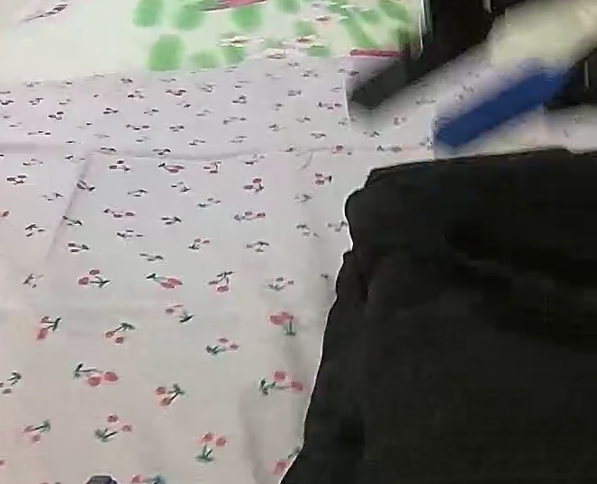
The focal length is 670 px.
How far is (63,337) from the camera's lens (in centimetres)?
29.5

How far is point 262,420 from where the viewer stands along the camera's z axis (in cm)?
25.7

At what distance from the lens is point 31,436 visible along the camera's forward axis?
248 millimetres

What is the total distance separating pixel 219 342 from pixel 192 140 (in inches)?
9.54

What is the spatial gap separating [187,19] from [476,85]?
396mm

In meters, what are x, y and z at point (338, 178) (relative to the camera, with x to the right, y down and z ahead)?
(0.026, -0.042, 0.442)

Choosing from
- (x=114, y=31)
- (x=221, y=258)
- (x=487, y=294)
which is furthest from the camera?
(x=114, y=31)

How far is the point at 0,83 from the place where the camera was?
25.17 inches

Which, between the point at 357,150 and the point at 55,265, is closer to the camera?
the point at 55,265

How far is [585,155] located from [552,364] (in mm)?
151

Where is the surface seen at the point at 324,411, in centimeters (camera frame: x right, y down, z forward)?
(1.0, 6.0, 23.1)

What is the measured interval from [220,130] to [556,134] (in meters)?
0.27

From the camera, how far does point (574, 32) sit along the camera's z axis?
760 mm

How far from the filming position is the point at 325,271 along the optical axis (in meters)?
0.35

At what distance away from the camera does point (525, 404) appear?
0.19 meters

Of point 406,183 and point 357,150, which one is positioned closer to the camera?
point 406,183

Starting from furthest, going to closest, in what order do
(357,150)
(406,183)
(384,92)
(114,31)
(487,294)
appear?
(114,31), (357,150), (406,183), (487,294), (384,92)

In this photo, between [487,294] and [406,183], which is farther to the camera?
[406,183]

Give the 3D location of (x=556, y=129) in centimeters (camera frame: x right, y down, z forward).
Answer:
(21.7, -9.8, 52.8)

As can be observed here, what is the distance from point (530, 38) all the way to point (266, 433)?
646 millimetres

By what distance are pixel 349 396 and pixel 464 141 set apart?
0.10 m

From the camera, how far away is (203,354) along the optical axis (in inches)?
11.36

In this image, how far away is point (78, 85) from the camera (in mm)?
608
